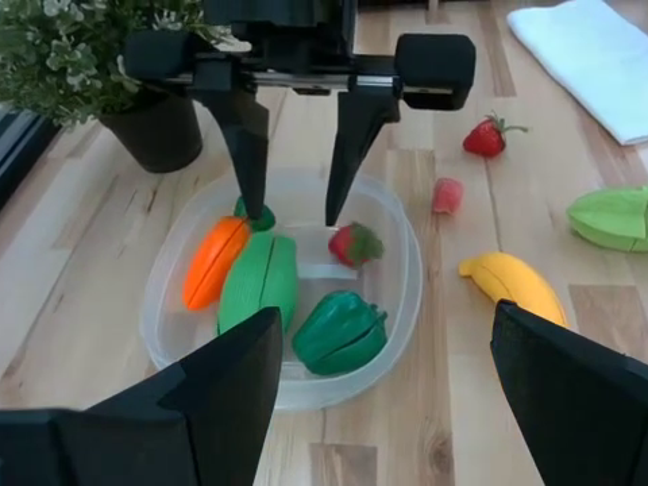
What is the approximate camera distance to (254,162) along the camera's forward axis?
0.256 metres

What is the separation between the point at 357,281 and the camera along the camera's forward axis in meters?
0.321

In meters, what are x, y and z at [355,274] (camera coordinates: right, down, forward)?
(0.024, 0.024, 0.324)

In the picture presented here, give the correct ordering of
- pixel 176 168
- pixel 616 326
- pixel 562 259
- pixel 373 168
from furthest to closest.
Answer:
pixel 176 168 > pixel 373 168 > pixel 562 259 > pixel 616 326

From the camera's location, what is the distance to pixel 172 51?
0.235 m

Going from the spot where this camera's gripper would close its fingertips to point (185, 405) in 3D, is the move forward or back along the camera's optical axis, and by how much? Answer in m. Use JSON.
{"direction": "back", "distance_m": 0.048}

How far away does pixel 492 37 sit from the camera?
51.1 cm

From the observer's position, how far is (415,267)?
27.9cm

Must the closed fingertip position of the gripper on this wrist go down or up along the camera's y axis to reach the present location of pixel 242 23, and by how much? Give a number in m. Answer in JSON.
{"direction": "up", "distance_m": 0.127}

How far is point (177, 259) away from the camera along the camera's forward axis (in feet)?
1.007

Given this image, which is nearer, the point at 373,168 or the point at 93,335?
the point at 93,335

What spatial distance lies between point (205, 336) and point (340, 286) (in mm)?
101

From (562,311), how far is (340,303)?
0.140 m

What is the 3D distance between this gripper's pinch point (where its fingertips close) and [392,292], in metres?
0.205

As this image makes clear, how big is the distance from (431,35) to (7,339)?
356mm

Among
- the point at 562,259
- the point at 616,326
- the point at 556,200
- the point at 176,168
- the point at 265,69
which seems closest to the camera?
the point at 265,69

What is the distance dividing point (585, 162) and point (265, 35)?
299mm

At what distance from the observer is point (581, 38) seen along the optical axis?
47.6 centimetres

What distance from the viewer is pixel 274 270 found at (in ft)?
0.912

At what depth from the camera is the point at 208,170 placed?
1.383ft

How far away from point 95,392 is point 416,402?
0.698 ft

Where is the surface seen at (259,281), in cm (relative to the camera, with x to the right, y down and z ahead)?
(-4.0, 2.4, 27.4)

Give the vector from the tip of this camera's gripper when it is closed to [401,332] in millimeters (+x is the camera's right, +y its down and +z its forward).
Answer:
(30, 32, 143)

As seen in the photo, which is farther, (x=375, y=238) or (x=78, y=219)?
(x=78, y=219)

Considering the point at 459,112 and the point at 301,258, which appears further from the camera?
the point at 459,112

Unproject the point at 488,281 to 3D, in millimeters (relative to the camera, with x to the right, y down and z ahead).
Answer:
(111, 26, 291)

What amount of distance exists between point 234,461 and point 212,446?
11 millimetres
